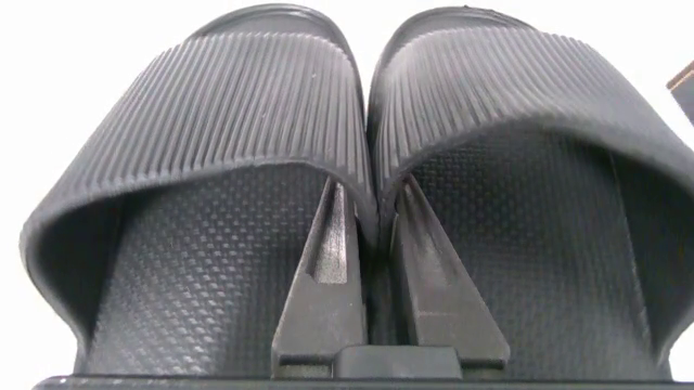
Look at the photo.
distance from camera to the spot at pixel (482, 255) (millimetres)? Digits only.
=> 130
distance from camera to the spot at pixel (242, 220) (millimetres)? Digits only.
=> 134
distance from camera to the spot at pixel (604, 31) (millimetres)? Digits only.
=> 319
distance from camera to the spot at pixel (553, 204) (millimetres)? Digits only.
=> 138
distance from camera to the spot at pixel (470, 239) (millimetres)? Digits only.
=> 132
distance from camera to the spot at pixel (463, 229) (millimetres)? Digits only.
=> 134
